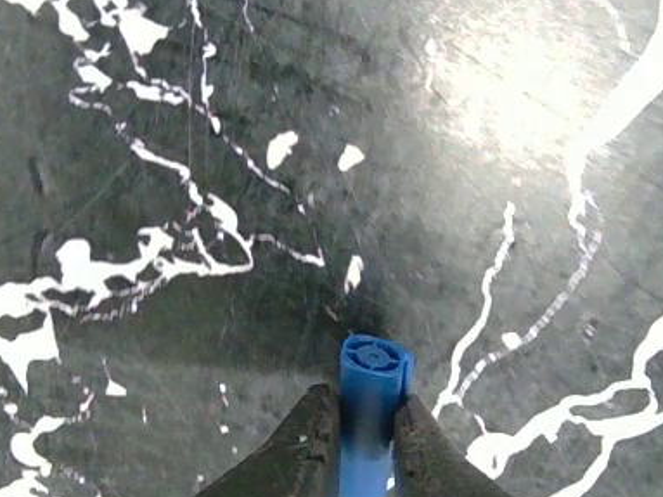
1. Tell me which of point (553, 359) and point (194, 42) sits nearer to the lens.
point (194, 42)
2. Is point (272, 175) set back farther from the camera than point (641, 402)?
nope
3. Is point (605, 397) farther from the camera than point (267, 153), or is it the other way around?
point (605, 397)
